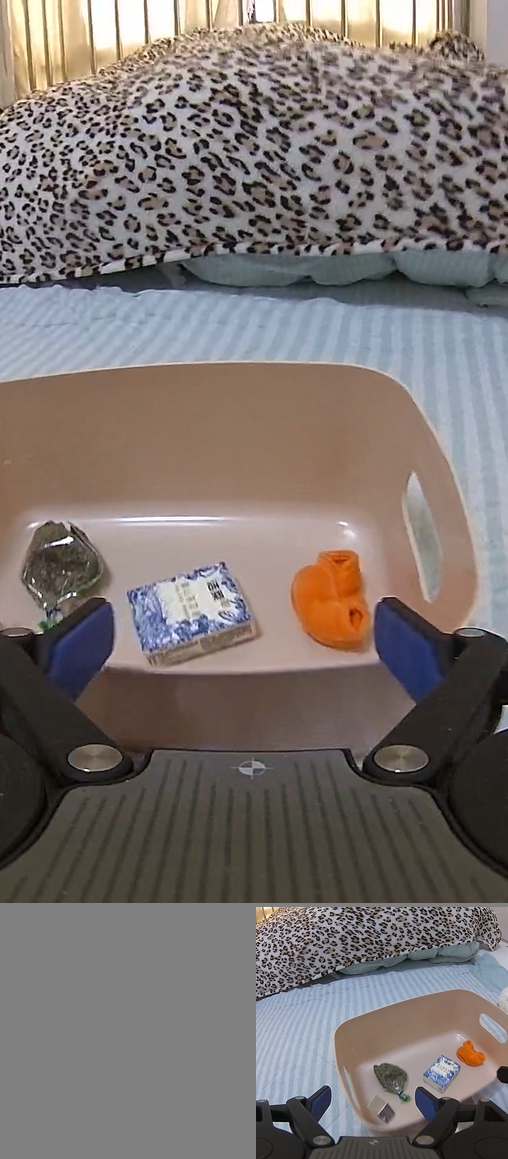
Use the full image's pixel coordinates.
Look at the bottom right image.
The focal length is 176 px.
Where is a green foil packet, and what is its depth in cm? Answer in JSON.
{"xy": [391, 1078], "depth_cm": 30.4}
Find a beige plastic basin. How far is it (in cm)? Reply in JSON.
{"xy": [420, 1006], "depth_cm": 31.8}
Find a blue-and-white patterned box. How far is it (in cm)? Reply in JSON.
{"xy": [442, 1071], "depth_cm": 29.5}
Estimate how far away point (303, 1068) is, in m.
0.354
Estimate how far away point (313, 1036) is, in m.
0.425
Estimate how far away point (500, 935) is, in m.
0.558
